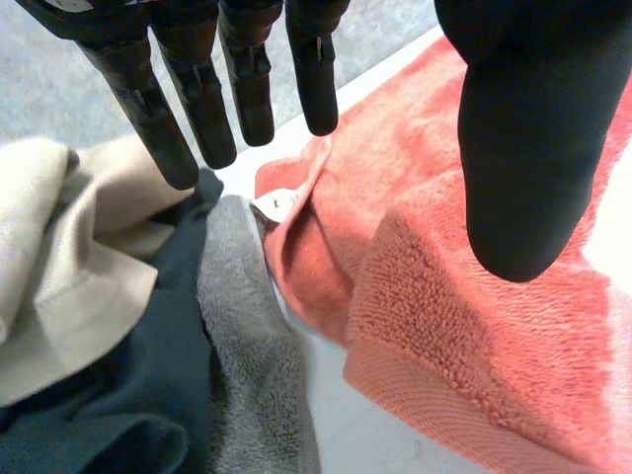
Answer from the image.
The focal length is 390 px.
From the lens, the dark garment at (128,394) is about seven inches away.
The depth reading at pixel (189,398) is seven inches.
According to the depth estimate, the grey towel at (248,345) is eight inches from the camera.
